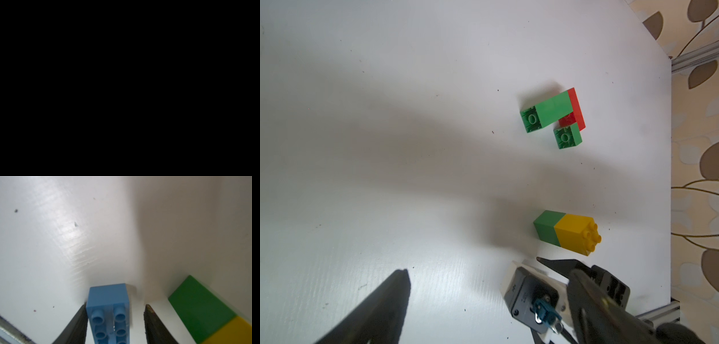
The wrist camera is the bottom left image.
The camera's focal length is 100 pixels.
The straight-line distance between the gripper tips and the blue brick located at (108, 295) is 3 cm.
